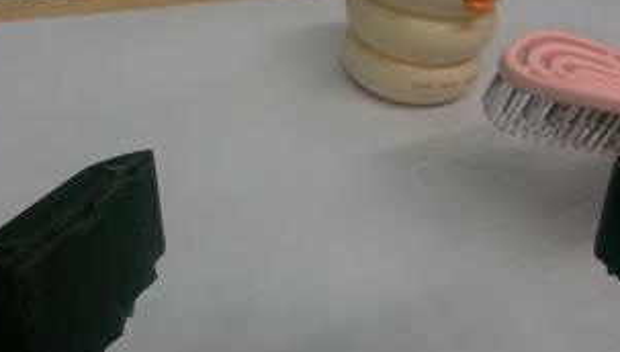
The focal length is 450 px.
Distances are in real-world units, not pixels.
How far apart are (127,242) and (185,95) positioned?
0.768 ft

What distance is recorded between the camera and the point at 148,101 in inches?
11.43

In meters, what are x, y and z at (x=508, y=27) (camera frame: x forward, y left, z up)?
(0.401, -0.187, 0.140)

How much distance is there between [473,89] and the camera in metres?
0.322

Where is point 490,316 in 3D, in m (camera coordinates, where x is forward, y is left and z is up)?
(0.195, -0.080, -0.062)

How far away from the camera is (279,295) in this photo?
198mm

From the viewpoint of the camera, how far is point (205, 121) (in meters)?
0.278

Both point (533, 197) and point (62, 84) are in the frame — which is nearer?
point (533, 197)

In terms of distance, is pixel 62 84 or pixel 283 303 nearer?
pixel 283 303

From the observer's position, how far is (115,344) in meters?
0.180

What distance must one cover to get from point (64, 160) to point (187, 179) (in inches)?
2.67

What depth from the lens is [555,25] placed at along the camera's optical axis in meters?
0.412

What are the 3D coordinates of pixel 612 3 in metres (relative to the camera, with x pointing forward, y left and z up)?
(0.461, -0.336, 0.192)

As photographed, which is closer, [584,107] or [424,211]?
[584,107]

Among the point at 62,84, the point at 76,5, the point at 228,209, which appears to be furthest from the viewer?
the point at 76,5

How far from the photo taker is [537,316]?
0.196m

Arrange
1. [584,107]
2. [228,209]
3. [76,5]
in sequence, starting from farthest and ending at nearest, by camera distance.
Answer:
[76,5], [228,209], [584,107]

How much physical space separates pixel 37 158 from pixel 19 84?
7.7 centimetres

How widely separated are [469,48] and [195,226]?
0.195 m

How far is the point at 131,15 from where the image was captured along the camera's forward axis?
37.2cm

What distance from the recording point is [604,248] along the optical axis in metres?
0.085

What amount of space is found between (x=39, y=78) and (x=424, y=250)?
0.268 m

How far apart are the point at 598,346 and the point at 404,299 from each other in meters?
0.086
